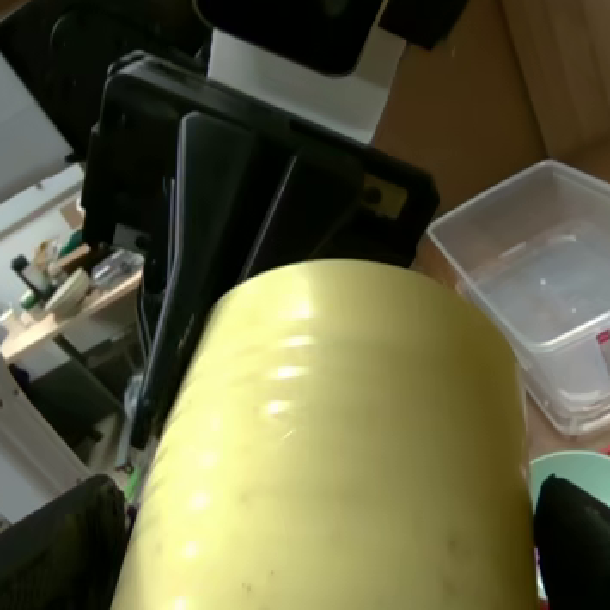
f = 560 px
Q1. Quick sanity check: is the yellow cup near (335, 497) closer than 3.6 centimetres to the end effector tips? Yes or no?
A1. Yes

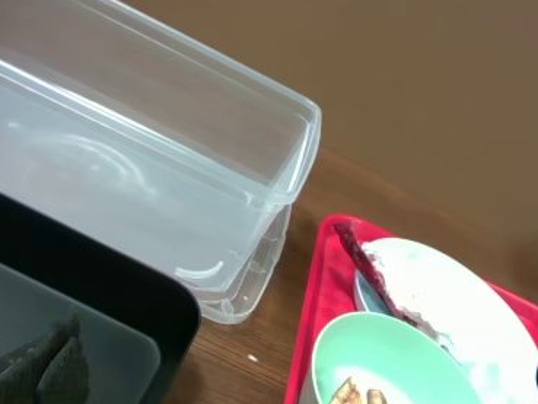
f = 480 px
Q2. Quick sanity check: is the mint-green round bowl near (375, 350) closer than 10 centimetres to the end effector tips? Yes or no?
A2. No

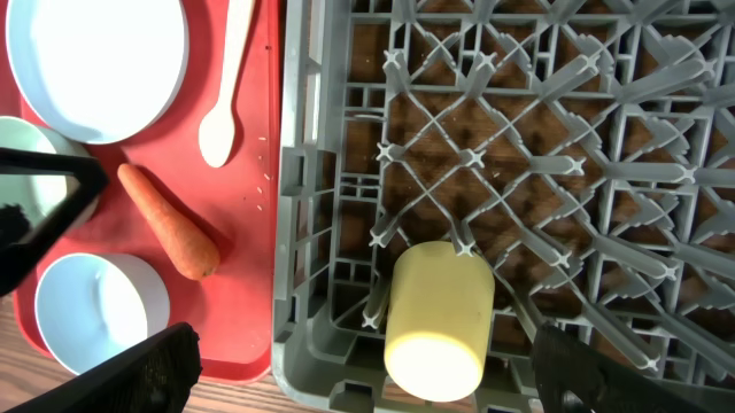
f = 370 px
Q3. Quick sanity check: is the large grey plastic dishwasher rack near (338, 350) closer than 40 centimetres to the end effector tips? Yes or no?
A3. Yes

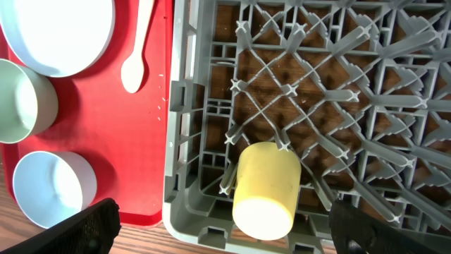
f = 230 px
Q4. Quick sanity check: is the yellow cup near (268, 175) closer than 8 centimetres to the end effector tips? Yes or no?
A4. No

